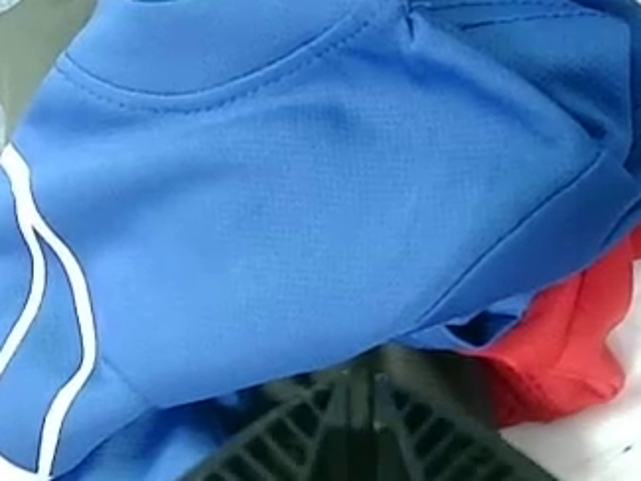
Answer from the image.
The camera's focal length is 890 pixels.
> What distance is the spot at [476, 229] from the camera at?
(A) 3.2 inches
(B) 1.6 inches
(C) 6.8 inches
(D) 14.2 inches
C
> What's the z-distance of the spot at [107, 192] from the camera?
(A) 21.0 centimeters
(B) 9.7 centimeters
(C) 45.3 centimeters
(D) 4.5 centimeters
A
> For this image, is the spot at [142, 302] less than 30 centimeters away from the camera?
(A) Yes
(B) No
A
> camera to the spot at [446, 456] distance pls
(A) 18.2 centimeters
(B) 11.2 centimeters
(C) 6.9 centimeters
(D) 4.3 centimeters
B
